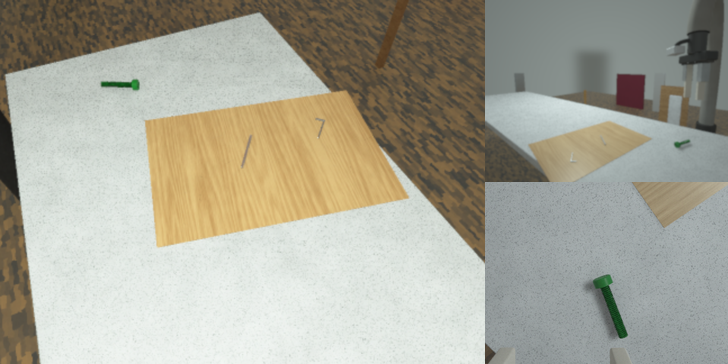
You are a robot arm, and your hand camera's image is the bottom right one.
Seen from the camera, the bolt at x=611, y=303 lies at a depth of 329 mm.
The spot at pixel x=703, y=304 sits 352 mm from the camera.
The spot at pixel x=556, y=321 and the spot at pixel x=642, y=312 sit about 108 mm from each other.
